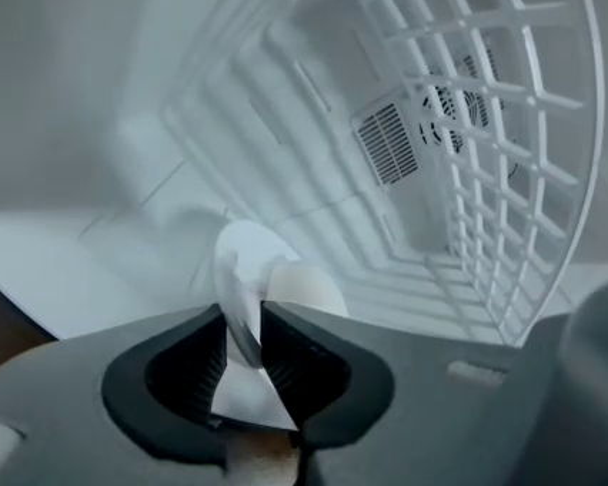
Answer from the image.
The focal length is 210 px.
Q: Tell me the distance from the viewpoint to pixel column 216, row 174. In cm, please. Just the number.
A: 21.1
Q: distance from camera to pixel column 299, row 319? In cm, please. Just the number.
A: 9.3
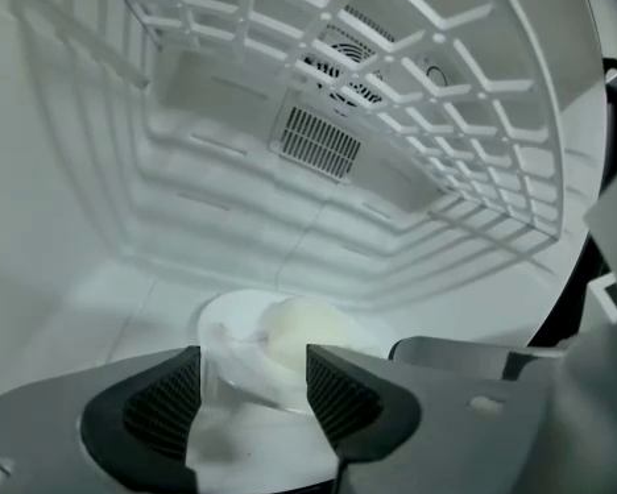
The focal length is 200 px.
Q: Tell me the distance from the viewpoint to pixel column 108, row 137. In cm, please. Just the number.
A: 8.3
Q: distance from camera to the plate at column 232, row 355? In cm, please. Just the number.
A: 11.9
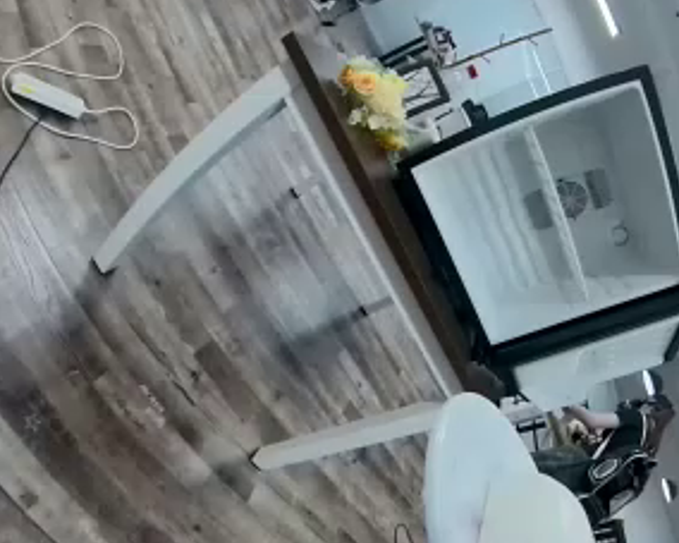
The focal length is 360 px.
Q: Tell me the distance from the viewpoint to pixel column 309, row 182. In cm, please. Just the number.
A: 210.3
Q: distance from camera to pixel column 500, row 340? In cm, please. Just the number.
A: 67.7
